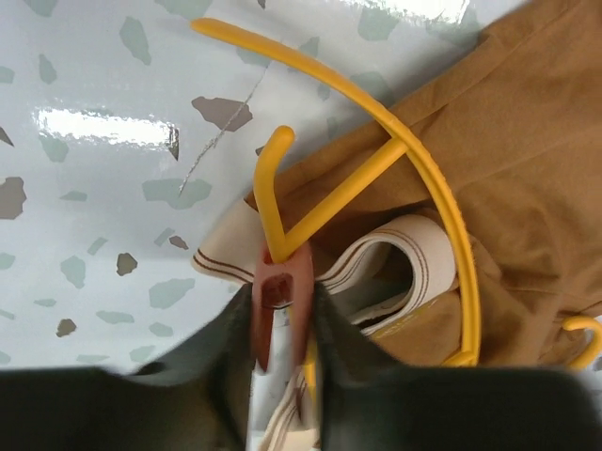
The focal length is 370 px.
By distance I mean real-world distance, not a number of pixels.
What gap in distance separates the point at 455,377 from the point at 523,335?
0.177m

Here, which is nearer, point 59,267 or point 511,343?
point 59,267

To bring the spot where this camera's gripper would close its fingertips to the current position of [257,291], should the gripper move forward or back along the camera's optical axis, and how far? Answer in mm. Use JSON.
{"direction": "back", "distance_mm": 20}

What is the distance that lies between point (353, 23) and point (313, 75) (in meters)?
0.023

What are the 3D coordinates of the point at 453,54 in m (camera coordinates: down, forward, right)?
(-0.065, 0.134, 0.054)

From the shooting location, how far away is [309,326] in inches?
4.97

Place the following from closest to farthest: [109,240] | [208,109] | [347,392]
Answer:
1. [347,392]
2. [208,109]
3. [109,240]

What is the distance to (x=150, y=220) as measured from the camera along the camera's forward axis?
15.0 cm

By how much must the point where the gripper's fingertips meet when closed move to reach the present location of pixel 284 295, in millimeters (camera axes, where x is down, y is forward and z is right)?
(0, -14, 0)

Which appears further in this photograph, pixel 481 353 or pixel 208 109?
pixel 481 353

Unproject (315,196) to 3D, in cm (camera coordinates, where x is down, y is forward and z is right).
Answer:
(-1.3, 15.2, 0.4)

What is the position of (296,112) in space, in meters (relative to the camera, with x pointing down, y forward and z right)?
(-0.043, 0.136, -0.004)

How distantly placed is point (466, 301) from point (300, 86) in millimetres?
123

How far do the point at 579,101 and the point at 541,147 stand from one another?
0.067 feet

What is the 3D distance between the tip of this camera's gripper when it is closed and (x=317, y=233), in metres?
0.028

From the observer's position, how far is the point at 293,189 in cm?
15.2

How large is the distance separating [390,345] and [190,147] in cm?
13.7

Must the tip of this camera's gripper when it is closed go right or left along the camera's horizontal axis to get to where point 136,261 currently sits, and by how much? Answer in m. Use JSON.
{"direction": "left", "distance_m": 0.066}

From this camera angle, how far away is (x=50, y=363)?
0.181 m

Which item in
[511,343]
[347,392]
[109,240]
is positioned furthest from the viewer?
[511,343]

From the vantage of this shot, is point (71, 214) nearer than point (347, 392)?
No

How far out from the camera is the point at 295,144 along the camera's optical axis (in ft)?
0.467

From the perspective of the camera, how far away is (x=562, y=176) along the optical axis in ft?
0.540

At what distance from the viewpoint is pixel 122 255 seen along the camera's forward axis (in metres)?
0.156

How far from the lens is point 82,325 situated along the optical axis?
0.566 feet

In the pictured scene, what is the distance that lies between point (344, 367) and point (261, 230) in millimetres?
93

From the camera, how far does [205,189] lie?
0.482ft
